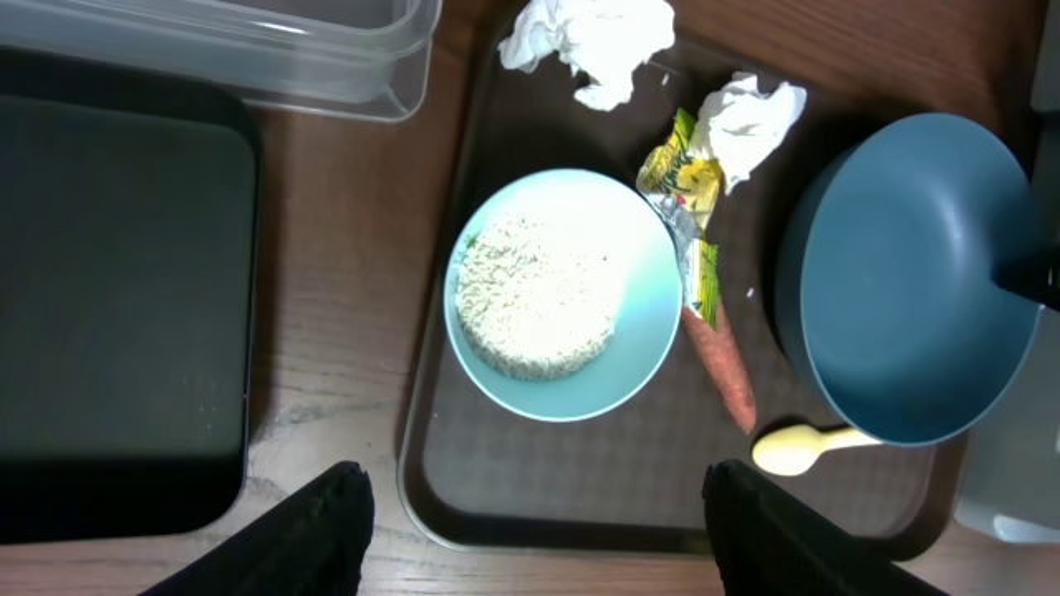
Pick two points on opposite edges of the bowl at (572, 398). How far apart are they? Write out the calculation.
Physical size ~ 12.0 cm
Opposite edges: (563, 169), (563, 421)
Size in pixels = 421 - 169 = 252 px
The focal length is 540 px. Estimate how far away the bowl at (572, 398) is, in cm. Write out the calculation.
Depth = focal length * physical size / size in pixels = 540 * 12.0 / 252 = 25.7 cm
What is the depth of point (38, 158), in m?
0.228
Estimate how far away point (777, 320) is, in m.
0.339
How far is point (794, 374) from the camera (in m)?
0.355
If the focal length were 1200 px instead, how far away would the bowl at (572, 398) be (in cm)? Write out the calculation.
Depth = focal length * physical size / size in pixels = 1200 * 12.0 / 252 = 57.1 cm
